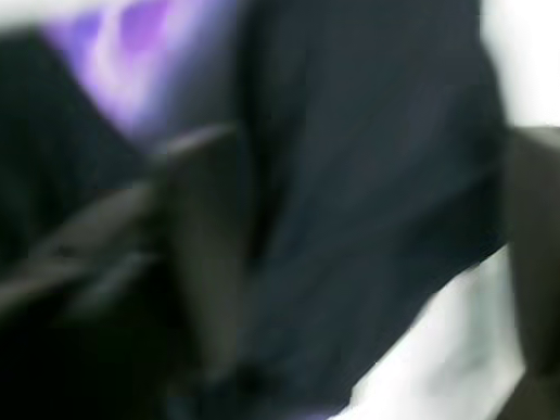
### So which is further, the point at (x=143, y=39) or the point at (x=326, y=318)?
The point at (x=326, y=318).

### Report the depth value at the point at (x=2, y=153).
About 6.6 in.

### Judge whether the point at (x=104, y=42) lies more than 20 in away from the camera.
No.

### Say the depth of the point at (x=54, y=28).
About 6.8 in.

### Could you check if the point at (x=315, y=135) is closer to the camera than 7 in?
No.

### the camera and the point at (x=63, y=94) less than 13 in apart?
Yes.

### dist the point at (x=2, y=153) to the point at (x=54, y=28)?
About 1.5 in.

